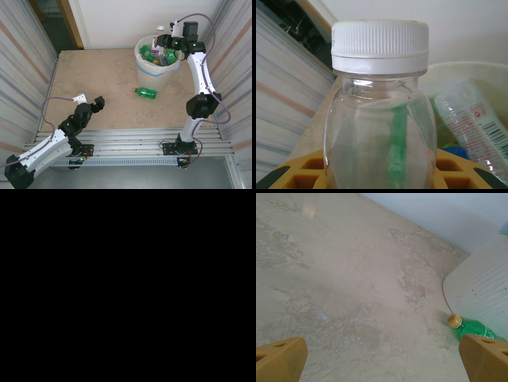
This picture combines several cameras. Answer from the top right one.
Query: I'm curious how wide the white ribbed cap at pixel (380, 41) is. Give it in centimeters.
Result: 2.0 cm
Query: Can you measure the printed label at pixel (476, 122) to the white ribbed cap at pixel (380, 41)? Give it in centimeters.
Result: 15.4 cm
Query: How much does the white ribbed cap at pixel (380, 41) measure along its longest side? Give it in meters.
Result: 0.043 m
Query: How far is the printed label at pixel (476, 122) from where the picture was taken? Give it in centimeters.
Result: 16.2 cm
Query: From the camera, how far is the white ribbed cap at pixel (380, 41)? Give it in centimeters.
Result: 5.7 cm
